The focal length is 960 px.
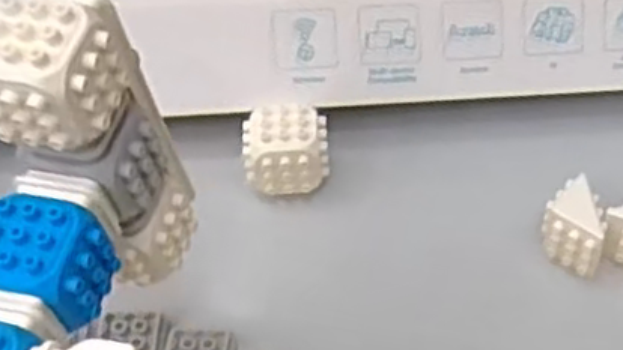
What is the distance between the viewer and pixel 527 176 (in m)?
0.441

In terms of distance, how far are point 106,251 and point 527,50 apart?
0.234 m

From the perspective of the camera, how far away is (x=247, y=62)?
445mm

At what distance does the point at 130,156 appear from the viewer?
30.4cm

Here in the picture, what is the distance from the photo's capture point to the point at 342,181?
45.0cm

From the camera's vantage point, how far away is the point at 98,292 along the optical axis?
11.50 inches

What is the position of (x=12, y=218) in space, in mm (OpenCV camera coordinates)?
(-84, 13, 285)

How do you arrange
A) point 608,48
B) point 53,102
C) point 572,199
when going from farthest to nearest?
point 608,48 > point 572,199 > point 53,102

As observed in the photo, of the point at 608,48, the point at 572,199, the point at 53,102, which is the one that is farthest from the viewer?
the point at 608,48

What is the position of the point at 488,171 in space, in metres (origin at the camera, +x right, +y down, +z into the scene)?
(0.083, -0.002, 0.445)

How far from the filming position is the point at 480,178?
44.4 centimetres

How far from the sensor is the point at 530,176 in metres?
0.440

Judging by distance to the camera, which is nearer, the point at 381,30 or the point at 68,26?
the point at 68,26

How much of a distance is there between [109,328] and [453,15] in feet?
0.669

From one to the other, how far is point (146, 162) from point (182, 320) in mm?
110

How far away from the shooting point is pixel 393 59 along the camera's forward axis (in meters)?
0.446

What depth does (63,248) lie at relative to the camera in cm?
28.0

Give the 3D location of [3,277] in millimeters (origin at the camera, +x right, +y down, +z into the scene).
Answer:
(-84, 29, 277)

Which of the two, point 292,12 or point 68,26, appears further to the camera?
point 292,12

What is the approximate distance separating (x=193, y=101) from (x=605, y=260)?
0.198m

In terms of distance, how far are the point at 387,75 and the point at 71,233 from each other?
0.205 metres

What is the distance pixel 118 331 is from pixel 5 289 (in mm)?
123
